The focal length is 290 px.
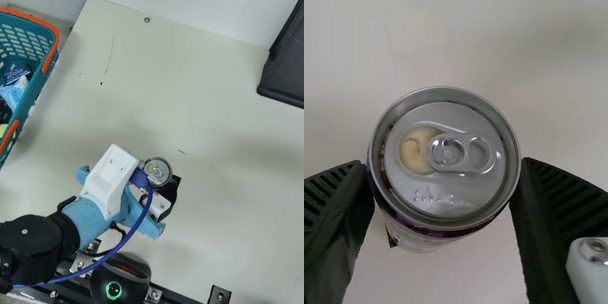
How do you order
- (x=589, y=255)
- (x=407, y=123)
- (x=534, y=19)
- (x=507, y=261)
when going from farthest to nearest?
(x=534, y=19)
(x=507, y=261)
(x=407, y=123)
(x=589, y=255)

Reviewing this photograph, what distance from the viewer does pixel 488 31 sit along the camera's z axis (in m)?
0.328

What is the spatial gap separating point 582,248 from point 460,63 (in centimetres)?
26.7

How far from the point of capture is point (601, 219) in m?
0.083

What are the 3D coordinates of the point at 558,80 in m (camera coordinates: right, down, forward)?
(0.116, -0.082, 0.324)

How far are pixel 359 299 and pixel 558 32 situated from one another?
35.1 centimetres

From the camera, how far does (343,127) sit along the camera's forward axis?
259mm

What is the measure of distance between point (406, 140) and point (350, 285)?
164mm

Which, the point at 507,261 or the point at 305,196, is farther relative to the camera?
the point at 507,261

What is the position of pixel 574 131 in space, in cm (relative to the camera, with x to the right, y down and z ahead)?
(12.7, -2.2, 30.5)

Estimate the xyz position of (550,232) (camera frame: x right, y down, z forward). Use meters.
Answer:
(0.027, 0.023, 0.083)

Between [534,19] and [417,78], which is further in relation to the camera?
[534,19]

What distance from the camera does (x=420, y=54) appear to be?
0.983ft

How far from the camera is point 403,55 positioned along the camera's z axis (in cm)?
29.5

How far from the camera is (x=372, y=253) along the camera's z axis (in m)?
0.231

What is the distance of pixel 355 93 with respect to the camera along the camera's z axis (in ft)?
0.891

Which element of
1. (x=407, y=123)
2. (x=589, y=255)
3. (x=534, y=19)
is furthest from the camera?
(x=534, y=19)

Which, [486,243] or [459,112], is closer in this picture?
[459,112]

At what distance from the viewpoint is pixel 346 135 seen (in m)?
0.257

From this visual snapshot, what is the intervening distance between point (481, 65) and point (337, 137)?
0.541 feet

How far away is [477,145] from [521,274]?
0.180 metres

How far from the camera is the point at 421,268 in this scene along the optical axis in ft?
0.768

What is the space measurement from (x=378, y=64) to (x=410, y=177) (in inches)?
8.49
